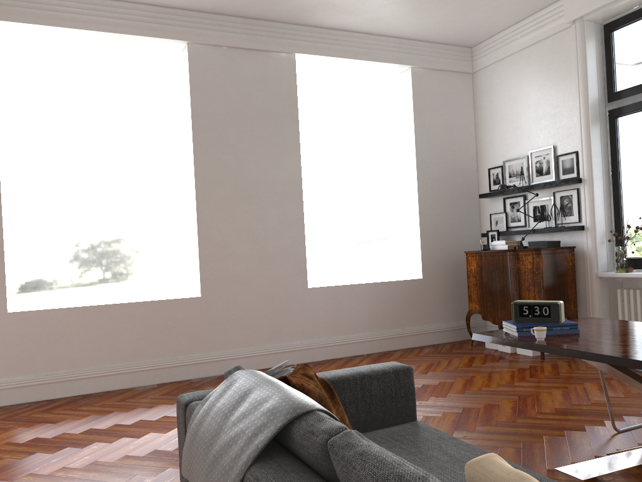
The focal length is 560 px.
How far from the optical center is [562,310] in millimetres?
3133

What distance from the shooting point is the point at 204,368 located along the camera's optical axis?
6054mm

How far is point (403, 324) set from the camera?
715 centimetres

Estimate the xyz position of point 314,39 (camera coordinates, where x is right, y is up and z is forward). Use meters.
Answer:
(-0.08, 2.56, 6.66)

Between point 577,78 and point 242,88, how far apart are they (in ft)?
12.2

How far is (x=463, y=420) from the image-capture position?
13.3 ft

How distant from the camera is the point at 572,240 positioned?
634 cm

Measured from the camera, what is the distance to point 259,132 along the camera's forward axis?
640 cm

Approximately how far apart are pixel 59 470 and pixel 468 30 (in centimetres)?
651

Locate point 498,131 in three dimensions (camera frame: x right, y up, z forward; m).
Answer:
(2.33, 1.60, 7.31)

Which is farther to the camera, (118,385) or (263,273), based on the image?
(263,273)

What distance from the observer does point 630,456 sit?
2807 mm

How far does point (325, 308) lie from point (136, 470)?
3.53m

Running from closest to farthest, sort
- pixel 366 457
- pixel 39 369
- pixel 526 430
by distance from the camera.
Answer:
pixel 366 457 → pixel 526 430 → pixel 39 369

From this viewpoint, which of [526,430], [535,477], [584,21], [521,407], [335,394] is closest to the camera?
[535,477]

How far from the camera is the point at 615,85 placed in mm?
6056

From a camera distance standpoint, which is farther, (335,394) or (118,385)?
(118,385)

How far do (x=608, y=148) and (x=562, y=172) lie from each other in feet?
1.72

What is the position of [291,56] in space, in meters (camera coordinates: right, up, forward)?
(-0.35, 2.32, 6.59)

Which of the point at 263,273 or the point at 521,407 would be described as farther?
the point at 263,273

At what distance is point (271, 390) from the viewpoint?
2008 mm

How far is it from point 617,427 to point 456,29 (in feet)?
16.9

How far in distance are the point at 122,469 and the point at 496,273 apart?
4.59 m
